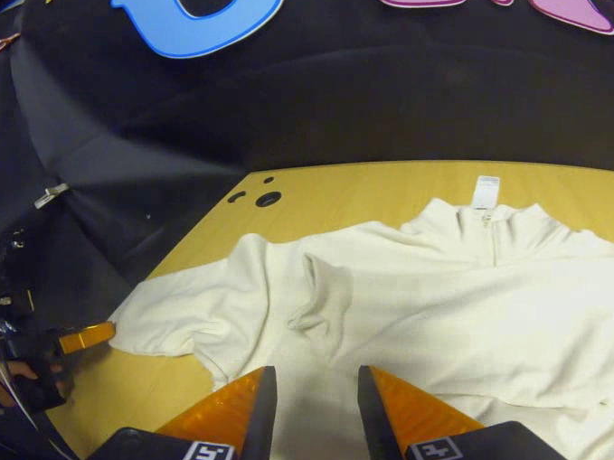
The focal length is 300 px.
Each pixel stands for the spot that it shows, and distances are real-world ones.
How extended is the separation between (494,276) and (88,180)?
2.643 feet

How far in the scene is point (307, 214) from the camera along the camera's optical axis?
50.2 cm

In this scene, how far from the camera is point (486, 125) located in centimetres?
39.5

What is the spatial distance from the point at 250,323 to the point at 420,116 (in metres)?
0.447

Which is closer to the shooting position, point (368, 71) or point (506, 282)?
point (506, 282)

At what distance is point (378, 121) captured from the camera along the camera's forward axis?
0.470 meters

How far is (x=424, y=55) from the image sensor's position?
0.326 metres

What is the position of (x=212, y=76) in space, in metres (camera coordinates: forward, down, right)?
(0.442, -0.321, -0.173)

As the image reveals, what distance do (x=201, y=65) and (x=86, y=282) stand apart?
67.7 centimetres

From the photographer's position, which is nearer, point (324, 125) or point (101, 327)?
point (101, 327)

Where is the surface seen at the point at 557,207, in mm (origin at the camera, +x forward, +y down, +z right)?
(324, -48, 386)

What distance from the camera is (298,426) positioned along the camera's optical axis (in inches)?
7.71

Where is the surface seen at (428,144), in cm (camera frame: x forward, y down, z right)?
(48.5, -18.4, 22.3)

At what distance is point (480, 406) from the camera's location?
5.94 inches

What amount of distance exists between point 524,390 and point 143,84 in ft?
2.553

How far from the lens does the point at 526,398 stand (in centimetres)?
13.7

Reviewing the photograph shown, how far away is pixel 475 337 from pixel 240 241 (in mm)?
363

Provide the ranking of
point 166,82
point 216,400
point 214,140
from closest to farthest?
point 216,400, point 166,82, point 214,140

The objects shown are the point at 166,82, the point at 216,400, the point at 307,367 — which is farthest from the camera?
the point at 166,82

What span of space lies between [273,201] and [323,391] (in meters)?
0.437

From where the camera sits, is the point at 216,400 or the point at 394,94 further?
the point at 394,94

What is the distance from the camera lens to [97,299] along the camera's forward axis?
0.660 m

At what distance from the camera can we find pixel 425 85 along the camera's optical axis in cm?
37.3
